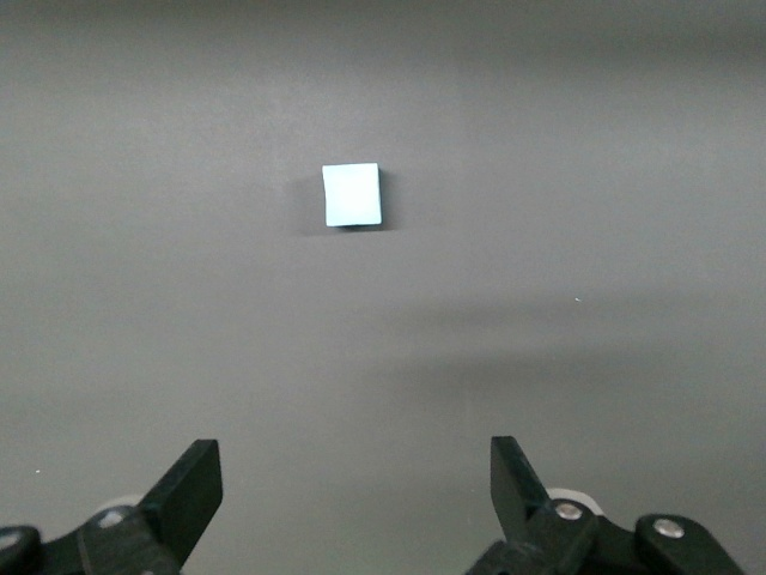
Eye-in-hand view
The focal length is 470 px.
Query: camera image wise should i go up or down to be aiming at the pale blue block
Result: Move up in the image.
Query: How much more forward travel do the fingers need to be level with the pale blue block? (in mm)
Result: 331 millimeters along the approach axis.
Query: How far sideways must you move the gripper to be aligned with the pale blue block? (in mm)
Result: Roughly 26 millimeters left.
